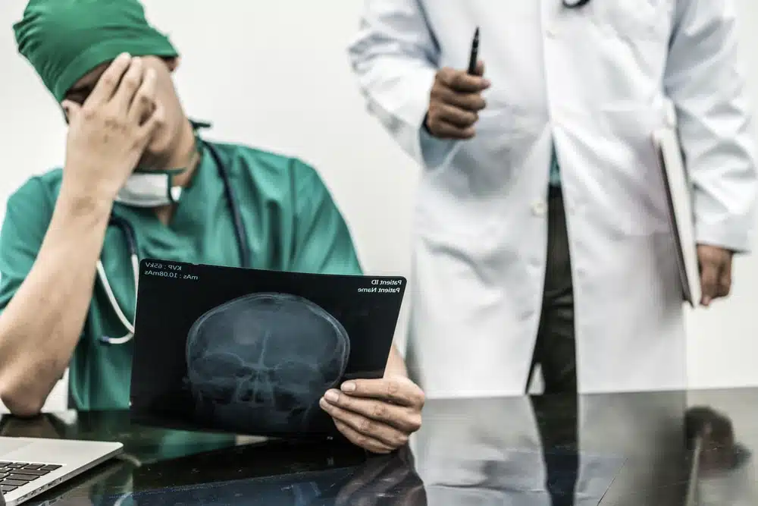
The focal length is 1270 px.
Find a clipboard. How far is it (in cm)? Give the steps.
Position in the image: (678, 210)
Opposite edges: (665, 127), (695, 306)
Size in pixels = √((695 - 665)² + (306 - 127)²) = 181 px
True size ≈ 28.0 cm
Depth = focal length × true size / size in pixels = 1270 × 28.0 / 181 = 196.5 cm
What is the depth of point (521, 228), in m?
2.005
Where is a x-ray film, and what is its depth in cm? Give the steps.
Position in the image: (253, 346)
Opposite edges: (133, 362), (394, 330)
Size in pixels = √((394 - 133)² + (362 - 330)²) = 263 px
True size ≈ 30.0 cm
Depth = focal length × true size / size in pixels = 1270 × 30.0 / 263 = 144.9 cm
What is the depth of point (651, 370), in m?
2.031
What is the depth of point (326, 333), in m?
1.442
